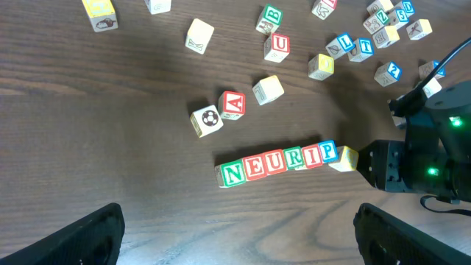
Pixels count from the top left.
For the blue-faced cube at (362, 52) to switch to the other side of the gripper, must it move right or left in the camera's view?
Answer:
Left.
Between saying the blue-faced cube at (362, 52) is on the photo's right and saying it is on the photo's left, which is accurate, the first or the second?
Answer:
The first.
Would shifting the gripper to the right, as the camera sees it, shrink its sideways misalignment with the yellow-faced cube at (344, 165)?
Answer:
Yes.
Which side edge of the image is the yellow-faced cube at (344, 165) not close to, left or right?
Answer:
Left.
